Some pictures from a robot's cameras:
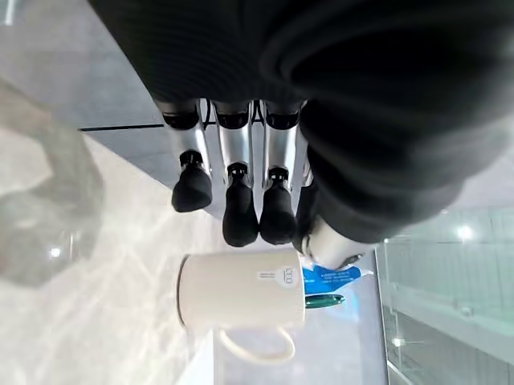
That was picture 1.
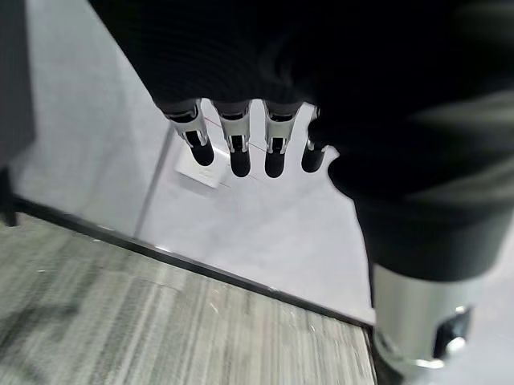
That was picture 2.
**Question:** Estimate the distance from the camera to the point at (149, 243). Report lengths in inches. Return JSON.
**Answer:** {"estimate_in": 28.8}

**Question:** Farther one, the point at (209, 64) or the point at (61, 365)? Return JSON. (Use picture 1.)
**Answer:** {"estimate": "point at (61, 365)"}

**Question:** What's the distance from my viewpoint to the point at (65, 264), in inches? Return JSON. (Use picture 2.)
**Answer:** {"estimate_in": 23.0}

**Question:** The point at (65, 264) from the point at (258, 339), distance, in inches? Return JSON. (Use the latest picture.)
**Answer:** {"estimate_in": 21.4}

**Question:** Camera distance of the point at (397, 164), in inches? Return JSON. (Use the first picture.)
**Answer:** {"estimate_in": 2.2}

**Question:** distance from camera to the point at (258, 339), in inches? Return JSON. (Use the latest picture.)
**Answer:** {"estimate_in": 29.7}

